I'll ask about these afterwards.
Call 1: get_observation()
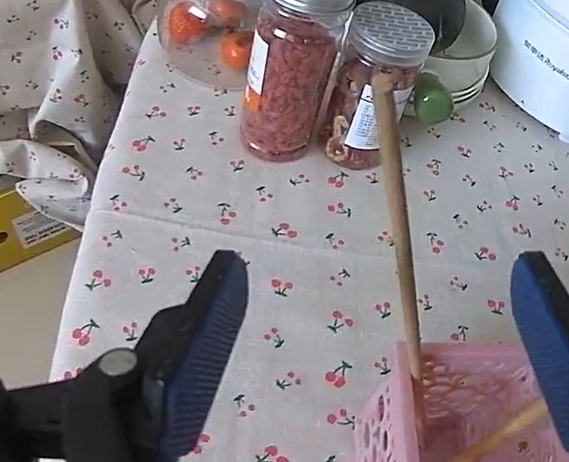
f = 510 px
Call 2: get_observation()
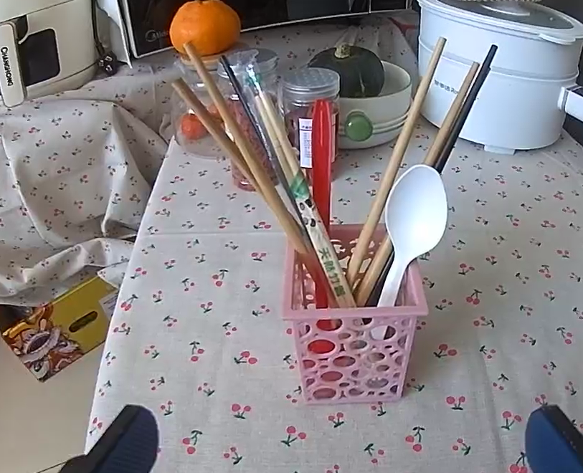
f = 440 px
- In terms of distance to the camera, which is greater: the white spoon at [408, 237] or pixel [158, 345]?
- pixel [158, 345]
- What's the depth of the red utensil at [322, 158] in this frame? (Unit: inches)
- approx. 9.9 inches
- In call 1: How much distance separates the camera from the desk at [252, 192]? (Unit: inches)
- approx. 14.2 inches
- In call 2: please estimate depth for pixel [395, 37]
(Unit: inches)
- approx. 28.9 inches
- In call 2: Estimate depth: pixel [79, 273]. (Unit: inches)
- approx. 25.8 inches
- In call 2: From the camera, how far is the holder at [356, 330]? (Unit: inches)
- approx. 9.2 inches
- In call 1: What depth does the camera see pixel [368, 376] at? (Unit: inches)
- approx. 11.5 inches
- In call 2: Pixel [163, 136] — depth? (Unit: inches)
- approx. 25.3 inches
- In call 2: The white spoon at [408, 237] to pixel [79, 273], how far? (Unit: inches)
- approx. 23.0 inches
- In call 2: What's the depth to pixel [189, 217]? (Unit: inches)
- approx. 17.8 inches
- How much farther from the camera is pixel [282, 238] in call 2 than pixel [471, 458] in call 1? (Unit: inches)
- 8.4 inches
